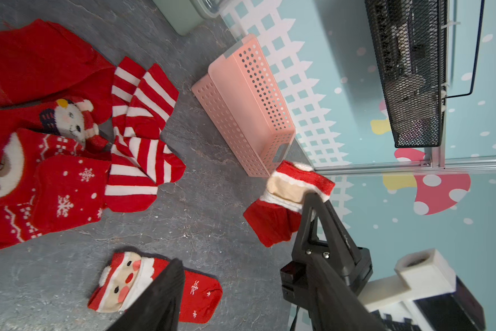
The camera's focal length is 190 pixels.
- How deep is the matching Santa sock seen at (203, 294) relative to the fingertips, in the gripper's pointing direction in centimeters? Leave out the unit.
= 17.9
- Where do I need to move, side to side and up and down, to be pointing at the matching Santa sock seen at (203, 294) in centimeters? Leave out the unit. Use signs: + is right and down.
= [-8.9, 32.9]
